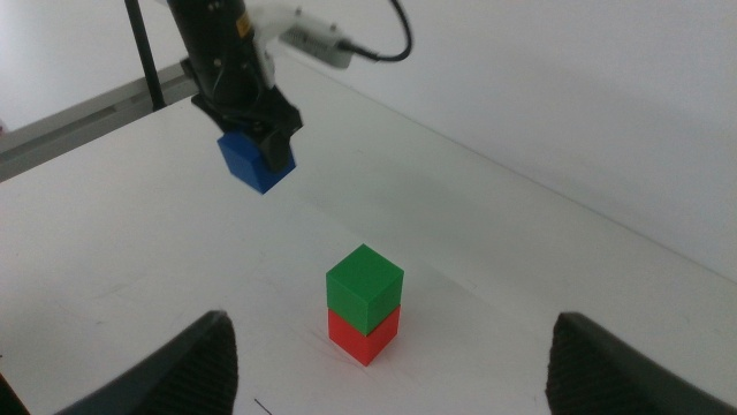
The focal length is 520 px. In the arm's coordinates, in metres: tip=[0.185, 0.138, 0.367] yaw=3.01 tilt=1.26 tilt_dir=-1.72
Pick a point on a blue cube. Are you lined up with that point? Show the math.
Blue cube: pixel (244, 160)
Going straight down, the gripper lands: below the picture
Gap right in the picture ≈ -0.110 m
Gap up in the picture ≈ 0.317 m
Picture right, in the arm's axes = (cos(yaw), sin(yaw)) = (cos(3.01), sin(3.01)) = (-0.991, 0.131)
Picture up, in the arm's axes = (-sin(yaw), cos(yaw)) = (-0.131, -0.991)
Move = gap right × picture right + gap up × picture up = -0.110 × (-0.991, 0.131) + 0.317 × (-0.131, -0.991) = (0.067, -0.329) m
New position = tip + move = (0.185, 0.138) + (0.067, -0.329) = (0.252, -0.191) m
Distance to move = √(0.067² + (-0.329)²) = 0.336 m
Lined up (within 0.02 m)? 0.336 ≥ 0.02, so no
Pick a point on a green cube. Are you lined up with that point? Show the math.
Green cube: pixel (364, 278)
Going straight down, the gripper lands: below the picture
Gap right in the picture ≈ 0.000 m
Gap up in the picture ≈ 0.249 m
Picture right, in the arm's axes = (cos(yaw), sin(yaw)) = (cos(3.01), sin(3.01)) = (-0.991, 0.131)
Picture up, in the arm's axes = (-sin(yaw), cos(yaw)) = (-0.131, -0.991)
Move = gap right × picture right + gap up × picture up = 0.000 × (-0.991, 0.131) + 0.249 × (-0.131, -0.991) = (-0.033, -0.247) m
New position = tip + move = (0.185, 0.138) + (-0.033, -0.247) = (0.152, -0.109) m
Distance to move = √((-0.033)² + (-0.247)²) = 0.249 m
Lined up (within 0.02 m)? 0.249 ≥ 0.02, so no
